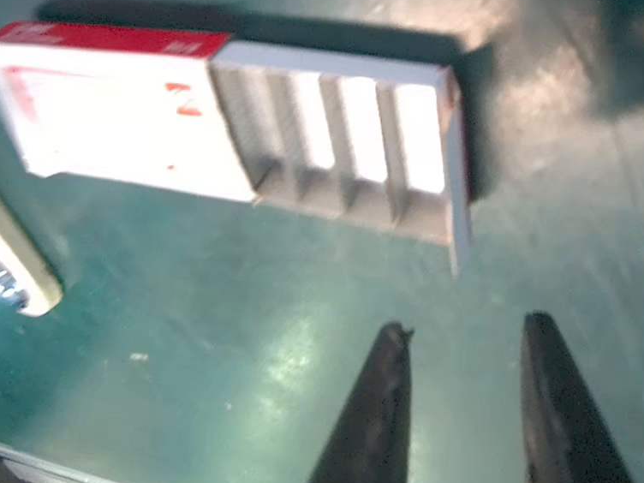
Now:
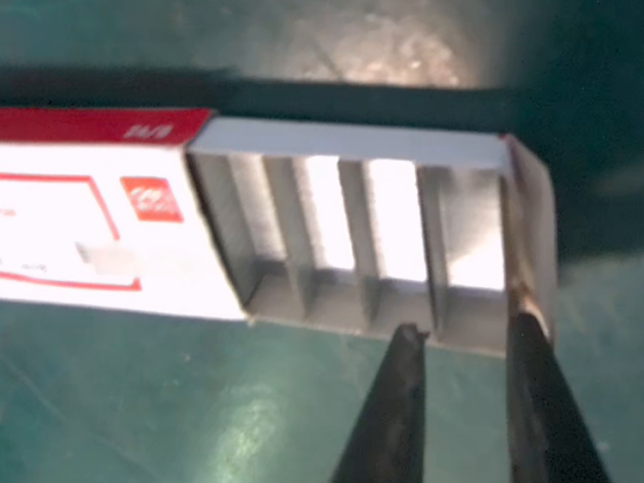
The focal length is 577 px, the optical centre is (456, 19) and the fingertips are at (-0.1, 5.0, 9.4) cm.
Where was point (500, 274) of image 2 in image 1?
[441, 179]
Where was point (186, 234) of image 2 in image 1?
[210, 128]
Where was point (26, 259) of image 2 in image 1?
[92, 142]
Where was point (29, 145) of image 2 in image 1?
[97, 52]
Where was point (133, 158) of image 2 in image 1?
[171, 68]
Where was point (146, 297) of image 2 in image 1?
[179, 177]
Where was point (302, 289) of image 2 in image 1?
[296, 181]
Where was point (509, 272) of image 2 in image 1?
[448, 178]
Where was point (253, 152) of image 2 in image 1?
[257, 68]
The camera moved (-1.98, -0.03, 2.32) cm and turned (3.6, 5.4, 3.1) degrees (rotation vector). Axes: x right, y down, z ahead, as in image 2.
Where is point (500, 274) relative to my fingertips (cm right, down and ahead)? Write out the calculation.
In image 1: (441, 179)
Lens distortion: small
Corrected for the turn = (441, 179) rotated by (-3.6, -5.4, -3.1) degrees = (395, 222)
Disparity in x = 395 − 500 = -105 px
Pixels from centre = 395 − 456 = -61 px
Depth = (focal length × move right − pixels from centre × move ahead) / disparity = (577 × (-1.98) − (-61) × 2.32) / (-105) = (-1142.46 − (-141.52)) / (-105) = -1000.94 / (-105) = 9.5 cm
Right of the camera ≈ 0.7 cm
Down from the camera ≈ 3.9 cm
From the fingertips = (right, down, depth) − fingertips = (0.7, 3.9, 9.5) − (-0.1, 5.0, 9.4) = (0.8, -1.1, 0.1) cm
Would the fingertips close on that exact spot? maybe
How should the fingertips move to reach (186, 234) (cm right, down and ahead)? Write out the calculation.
In image 1: (210, 128)
Lens distortion: small, but non-square pixels can throw off triangulation
Depth by eye ≈ 10.0 cm
Right of the camera ≈ -4.7 cm
Down from the camera ≈ 3.5 cm
From the fingertips = (right, down, depth) − fingertips = (-4.7, 3.5, 10.0) − (-0.1, 5.0, 9.4) = (-4.6, -1.5, 0.6) cm
Would the fingertips close on that exact spot? maybe
